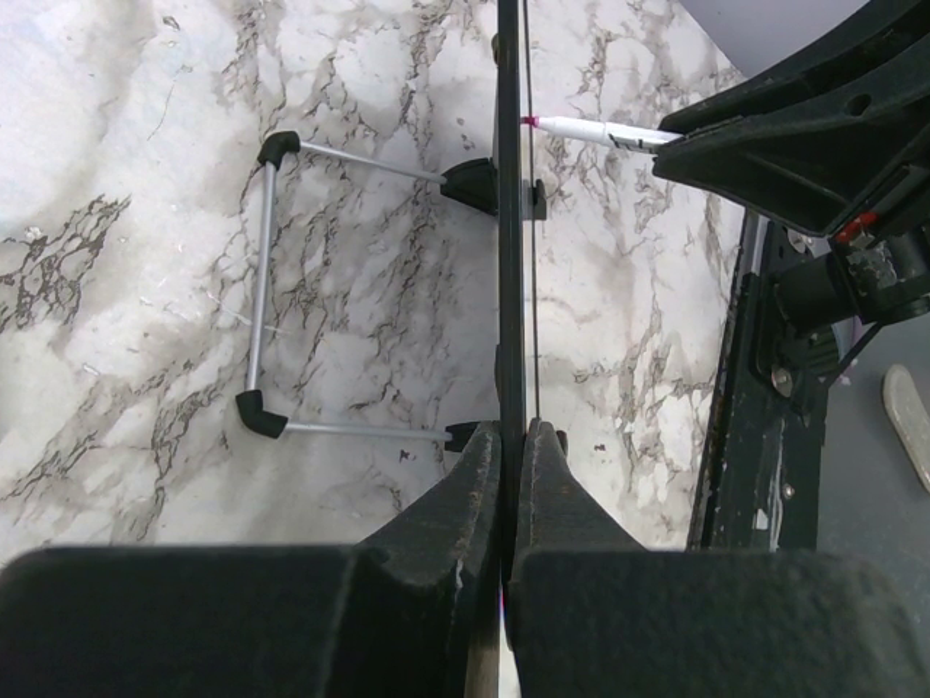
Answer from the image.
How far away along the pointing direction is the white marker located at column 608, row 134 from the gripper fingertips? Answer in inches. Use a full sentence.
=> The white marker located at column 608, row 134 lies ahead of the gripper tips, along the gripper axis, by 6.3 inches.
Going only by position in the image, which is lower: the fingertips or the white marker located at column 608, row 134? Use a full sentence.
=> The fingertips are lower in the image.
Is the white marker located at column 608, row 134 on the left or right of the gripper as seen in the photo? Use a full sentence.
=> With respect to the fingers, the white marker located at column 608, row 134 is located on the right.
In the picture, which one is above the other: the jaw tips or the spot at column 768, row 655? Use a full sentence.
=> In the picture, the jaw tips are above the spot at column 768, row 655.
